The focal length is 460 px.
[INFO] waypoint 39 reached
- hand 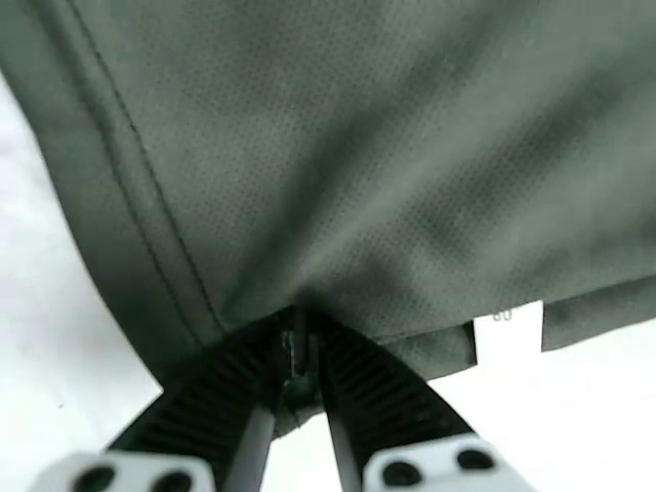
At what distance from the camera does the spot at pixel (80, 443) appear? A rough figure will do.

Approx. 15 cm.

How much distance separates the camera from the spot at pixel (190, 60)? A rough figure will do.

Approx. 10 cm.

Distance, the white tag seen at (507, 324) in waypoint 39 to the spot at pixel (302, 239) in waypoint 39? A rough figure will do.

Approx. 6 cm.

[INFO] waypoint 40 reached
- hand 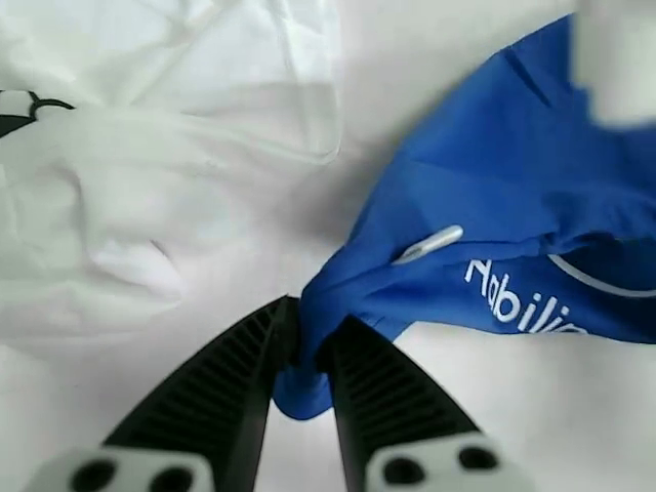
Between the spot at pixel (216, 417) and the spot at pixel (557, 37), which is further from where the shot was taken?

The spot at pixel (557, 37).

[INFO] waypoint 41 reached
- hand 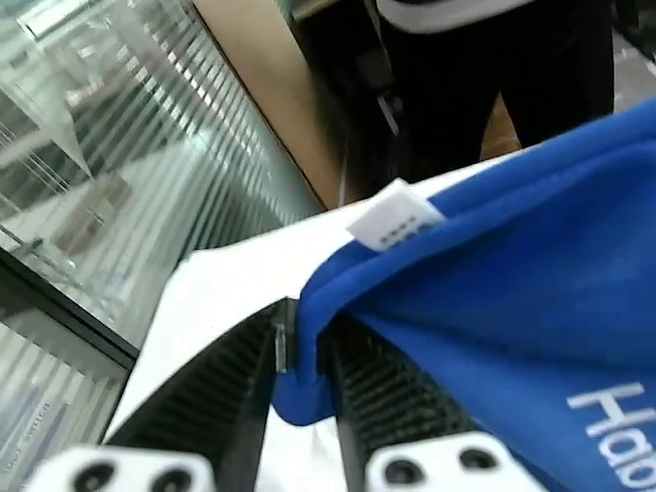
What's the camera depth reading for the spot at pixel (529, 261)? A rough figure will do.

Approx. 14 cm.

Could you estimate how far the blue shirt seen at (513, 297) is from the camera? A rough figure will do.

Approx. 14 cm.

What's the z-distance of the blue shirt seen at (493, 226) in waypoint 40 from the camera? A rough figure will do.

Approx. 19 cm.

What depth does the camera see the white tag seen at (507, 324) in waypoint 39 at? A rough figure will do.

Approx. 13 cm.

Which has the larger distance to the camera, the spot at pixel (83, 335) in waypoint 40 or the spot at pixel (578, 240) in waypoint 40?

The spot at pixel (83, 335) in waypoint 40.

